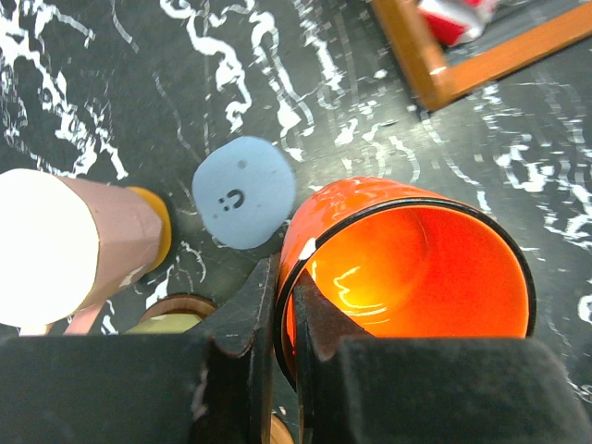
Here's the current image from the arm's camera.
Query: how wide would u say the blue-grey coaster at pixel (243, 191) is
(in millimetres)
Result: Somewhere near 83 mm.
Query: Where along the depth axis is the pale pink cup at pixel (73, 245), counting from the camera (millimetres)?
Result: Approximately 185 mm.
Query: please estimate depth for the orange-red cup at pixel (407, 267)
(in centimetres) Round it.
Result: Roughly 19 cm.
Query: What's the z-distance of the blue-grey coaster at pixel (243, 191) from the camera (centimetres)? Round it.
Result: The blue-grey coaster at pixel (243, 191) sits about 29 cm away.
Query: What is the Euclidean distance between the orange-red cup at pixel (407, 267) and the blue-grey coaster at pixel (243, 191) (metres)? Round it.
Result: Roughly 0.15 m in a straight line.
